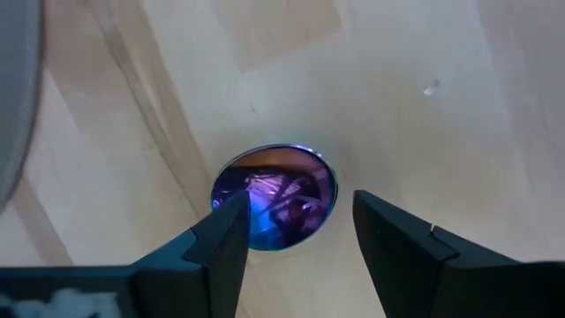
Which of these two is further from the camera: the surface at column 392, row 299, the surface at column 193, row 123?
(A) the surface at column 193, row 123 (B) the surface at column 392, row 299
(A) the surface at column 193, row 123

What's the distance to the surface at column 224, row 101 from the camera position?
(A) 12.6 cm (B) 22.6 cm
(A) 12.6 cm

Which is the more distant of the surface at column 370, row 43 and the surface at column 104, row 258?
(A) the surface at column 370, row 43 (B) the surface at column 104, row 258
(B) the surface at column 104, row 258

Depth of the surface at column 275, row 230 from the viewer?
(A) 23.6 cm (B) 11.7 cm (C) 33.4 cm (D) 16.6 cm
(B) 11.7 cm

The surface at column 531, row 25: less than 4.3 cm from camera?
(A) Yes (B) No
(B) No

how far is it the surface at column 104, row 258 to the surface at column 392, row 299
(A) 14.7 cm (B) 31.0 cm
(A) 14.7 cm

